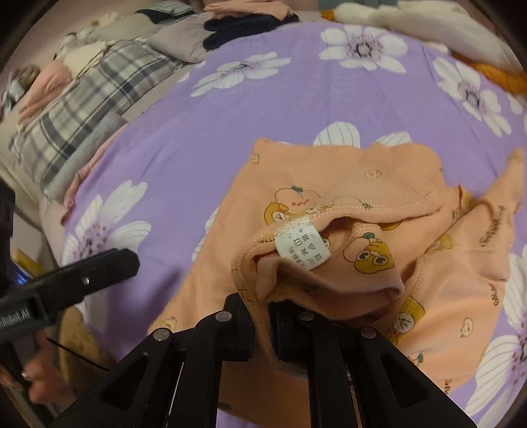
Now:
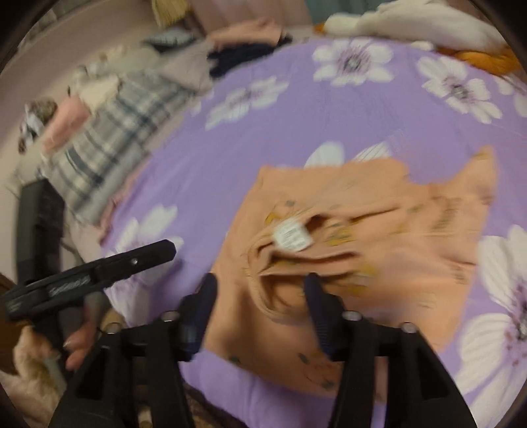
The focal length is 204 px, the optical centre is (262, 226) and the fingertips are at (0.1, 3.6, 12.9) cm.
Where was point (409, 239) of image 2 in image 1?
[456, 256]
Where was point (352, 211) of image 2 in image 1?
[389, 213]
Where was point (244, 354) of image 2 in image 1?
[236, 401]
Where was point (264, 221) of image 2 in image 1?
[263, 215]
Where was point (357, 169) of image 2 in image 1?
[383, 153]
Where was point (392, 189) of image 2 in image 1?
[430, 183]
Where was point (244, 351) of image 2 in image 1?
[236, 397]
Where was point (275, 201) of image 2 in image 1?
[275, 186]
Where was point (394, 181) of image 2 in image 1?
[431, 174]
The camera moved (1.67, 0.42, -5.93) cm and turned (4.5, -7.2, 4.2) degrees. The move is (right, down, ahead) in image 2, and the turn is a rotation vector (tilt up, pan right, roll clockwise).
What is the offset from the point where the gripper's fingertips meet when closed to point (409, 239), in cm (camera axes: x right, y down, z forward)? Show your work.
In image 1: (456, 256)
Lens distortion: too large to triangulate
Depth by eye ≈ 11.9 cm
Right of the camera ≈ 10.6 cm
Down from the camera ≈ 1.0 cm
Offset = (right, down, depth) - fingertips = (10.6, 1.0, 11.9) - (0.1, 3.6, 12.9) = (10.5, -2.6, -1.0) cm
Would closing now pinch that exact spot? no
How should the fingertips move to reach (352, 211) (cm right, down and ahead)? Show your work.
In image 1: (389, 213)
Lens distortion: too large to triangulate
Depth by eye ≈ 14.6 cm
Right of the camera ≈ 6.9 cm
Down from the camera ≈ -1.1 cm
Offset = (right, down, depth) - fingertips = (6.9, -1.1, 14.6) - (0.1, 3.6, 12.9) = (6.8, -4.7, 1.7) cm
Would closing now pinch that exact spot? no
